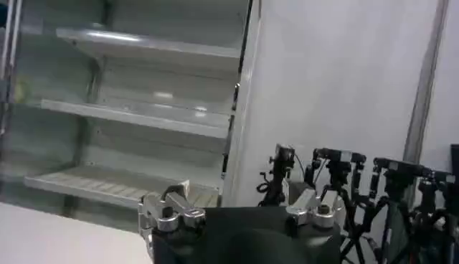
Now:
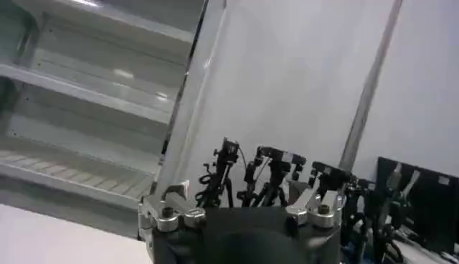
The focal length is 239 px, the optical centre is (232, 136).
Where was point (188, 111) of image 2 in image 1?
[238, 123]
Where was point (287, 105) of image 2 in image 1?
[335, 102]
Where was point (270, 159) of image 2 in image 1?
[327, 161]
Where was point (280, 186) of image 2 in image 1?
[343, 187]
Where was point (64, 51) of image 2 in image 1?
[122, 85]
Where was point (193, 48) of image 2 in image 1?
[241, 63]
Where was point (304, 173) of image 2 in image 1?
[366, 172]
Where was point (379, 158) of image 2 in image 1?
[452, 146]
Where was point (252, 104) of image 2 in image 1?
[299, 107]
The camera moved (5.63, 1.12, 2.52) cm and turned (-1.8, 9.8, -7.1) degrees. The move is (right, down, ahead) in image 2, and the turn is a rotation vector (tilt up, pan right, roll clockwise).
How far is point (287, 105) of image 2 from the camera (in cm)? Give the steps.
Match in image 1: (335, 102)
Lens distortion: small
Without the rotation = (335, 102) rotated by (1.8, -9.8, 7.1) degrees = (293, 106)
Parallax in x = 293 - 287 = 6 px, too small to triangulate
Estimated depth ~ 155.0 cm
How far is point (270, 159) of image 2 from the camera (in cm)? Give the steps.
Match in image 1: (327, 161)
Lens distortion: small
Without the rotation = (327, 161) rotated by (1.8, -9.8, 7.1) degrees = (279, 161)
Parallax in x = 279 - 270 = 9 px, too small to triangulate
Estimated depth ~ 116.2 cm
